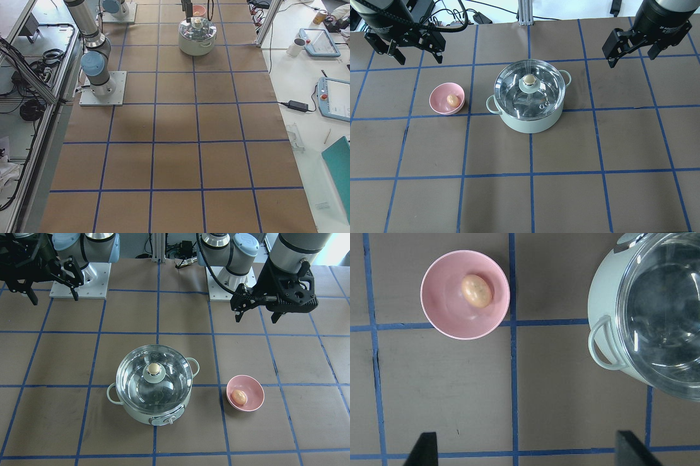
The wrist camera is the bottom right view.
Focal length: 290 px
The pink bowl near (450, 315) is roughly 13 cm across.
From the lens, the pink bowl near (450, 315) is about 48 cm away.
